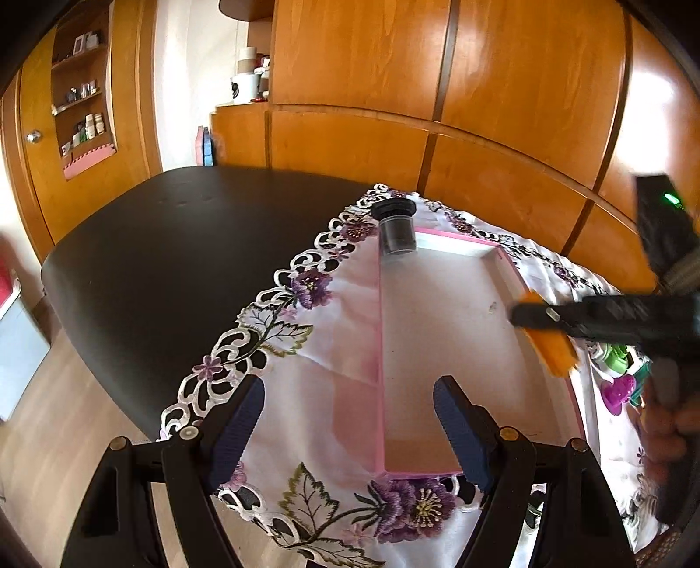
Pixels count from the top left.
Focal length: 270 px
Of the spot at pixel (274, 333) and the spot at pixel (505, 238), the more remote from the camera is the spot at pixel (505, 238).
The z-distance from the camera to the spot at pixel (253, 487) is 14.8cm.
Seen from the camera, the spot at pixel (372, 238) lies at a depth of 36.7cm.
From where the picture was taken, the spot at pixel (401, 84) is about 38.8cm away.
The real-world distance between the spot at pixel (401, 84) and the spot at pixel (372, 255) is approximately 38.2cm.
